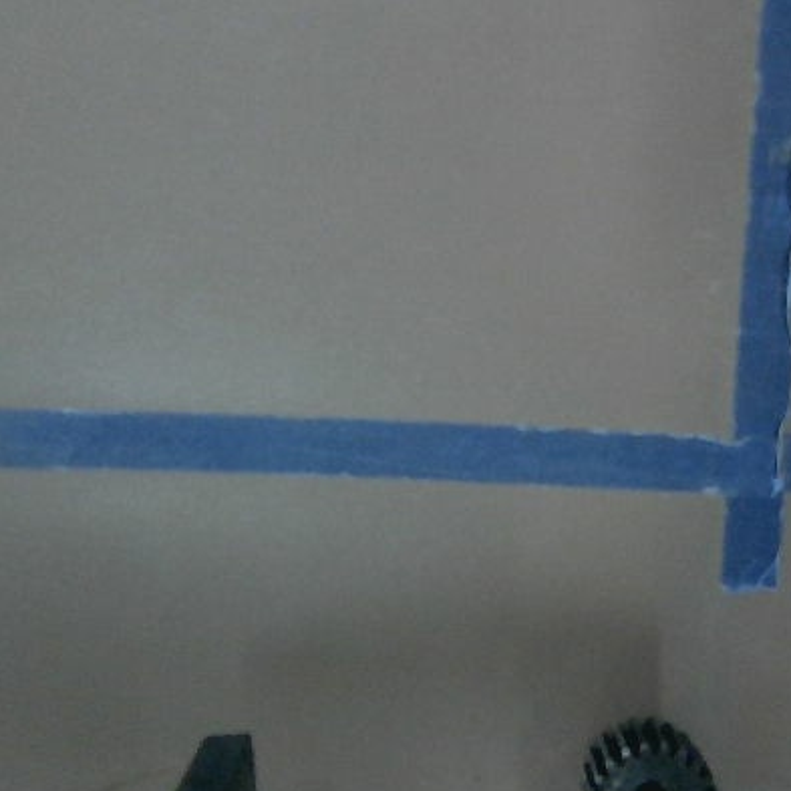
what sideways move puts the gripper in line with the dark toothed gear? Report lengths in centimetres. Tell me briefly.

About 2.0 centimeters to the right, I think.

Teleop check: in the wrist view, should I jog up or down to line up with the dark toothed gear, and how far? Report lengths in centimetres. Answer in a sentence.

Moving 0.4 centimeters down aligns it.

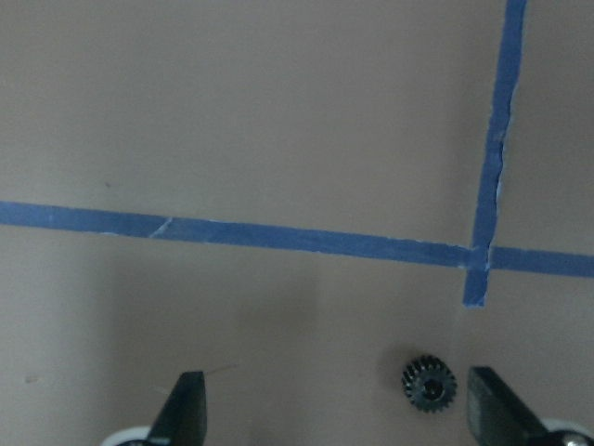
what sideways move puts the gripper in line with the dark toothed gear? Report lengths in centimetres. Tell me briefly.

About 4.4 centimeters to the right, I think.

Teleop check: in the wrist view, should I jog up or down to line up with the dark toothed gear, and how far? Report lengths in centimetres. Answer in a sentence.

Moving 1.6 centimeters down aligns it.

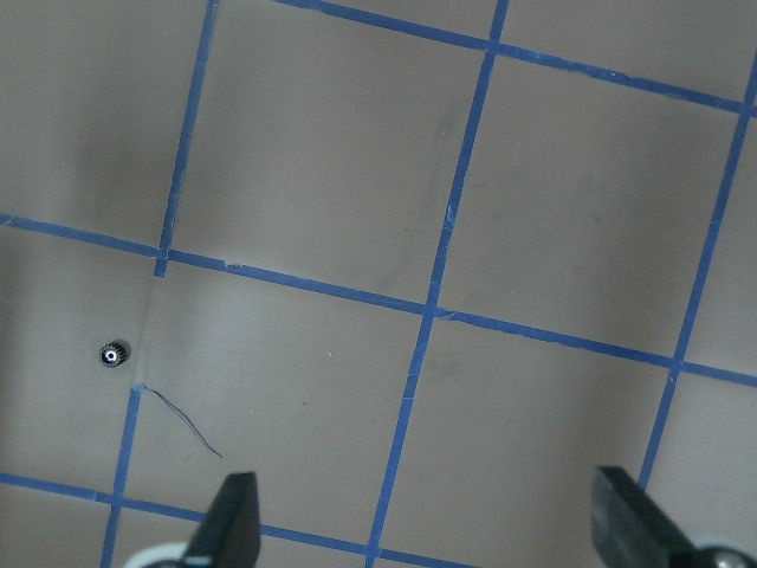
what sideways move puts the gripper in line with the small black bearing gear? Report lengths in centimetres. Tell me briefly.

About 25.5 centimeters to the left, I think.

